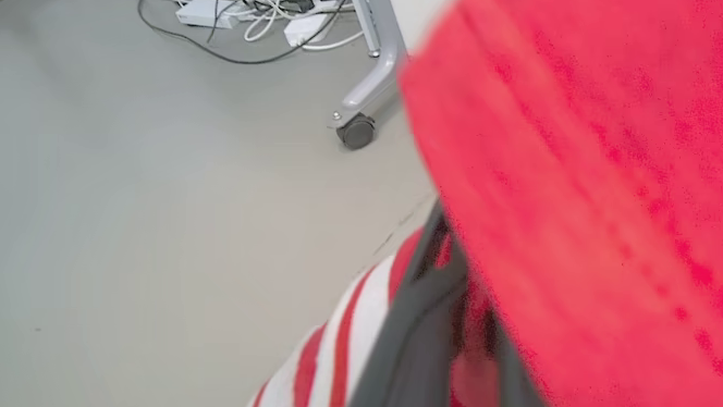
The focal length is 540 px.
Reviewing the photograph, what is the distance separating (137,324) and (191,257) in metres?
0.121

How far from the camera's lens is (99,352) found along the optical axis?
82.9 centimetres

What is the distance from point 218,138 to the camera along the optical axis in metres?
1.116

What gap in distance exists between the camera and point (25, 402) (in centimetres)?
80.9

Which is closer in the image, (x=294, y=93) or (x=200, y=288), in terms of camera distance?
(x=200, y=288)

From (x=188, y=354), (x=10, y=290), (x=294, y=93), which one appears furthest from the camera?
(x=294, y=93)

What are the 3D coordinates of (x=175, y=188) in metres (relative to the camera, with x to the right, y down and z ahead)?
(-0.326, -0.028, 1.043)

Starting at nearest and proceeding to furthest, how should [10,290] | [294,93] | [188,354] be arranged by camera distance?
[188,354] → [10,290] → [294,93]

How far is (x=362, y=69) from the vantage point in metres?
1.149

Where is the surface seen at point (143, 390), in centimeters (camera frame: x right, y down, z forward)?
(-27.2, 23.6, 75.5)

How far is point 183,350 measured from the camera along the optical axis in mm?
775

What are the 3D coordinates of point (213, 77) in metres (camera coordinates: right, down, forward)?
(-0.336, -0.293, 1.315)

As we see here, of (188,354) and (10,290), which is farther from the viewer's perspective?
(10,290)

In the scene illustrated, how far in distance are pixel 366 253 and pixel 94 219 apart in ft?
1.817

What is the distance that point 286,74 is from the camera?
1.224m

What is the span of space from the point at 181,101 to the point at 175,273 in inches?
20.67

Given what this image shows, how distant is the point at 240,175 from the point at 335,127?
205mm

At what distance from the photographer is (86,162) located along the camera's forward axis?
121.4 cm

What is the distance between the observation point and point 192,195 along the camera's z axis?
1013 millimetres

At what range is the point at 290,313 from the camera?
2.475ft

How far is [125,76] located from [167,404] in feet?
3.240

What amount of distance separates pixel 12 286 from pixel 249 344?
496 mm
